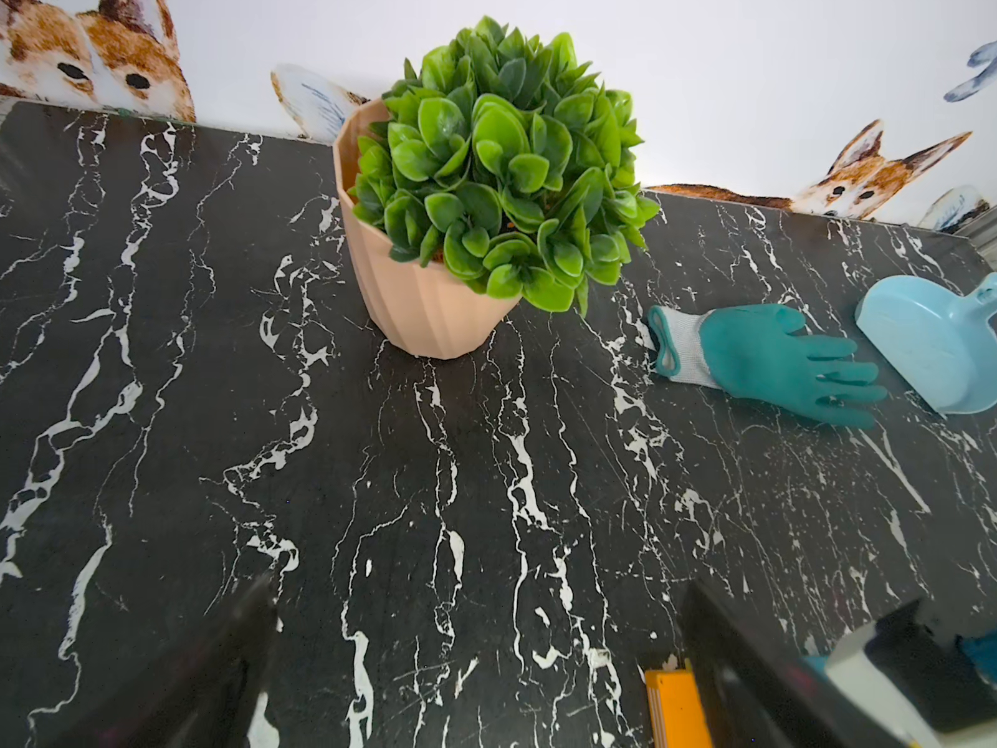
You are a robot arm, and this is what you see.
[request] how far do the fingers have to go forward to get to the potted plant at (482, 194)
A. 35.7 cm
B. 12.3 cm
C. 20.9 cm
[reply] B
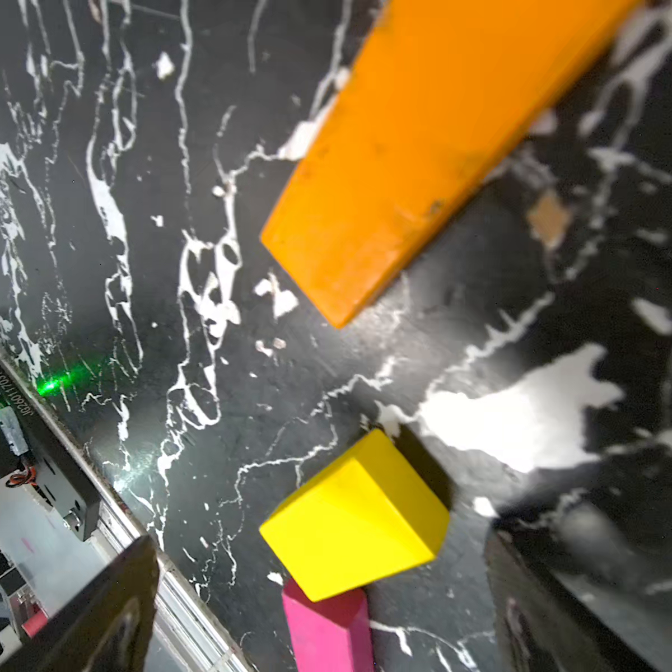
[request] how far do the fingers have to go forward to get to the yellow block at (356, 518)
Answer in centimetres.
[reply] 0.9 cm.
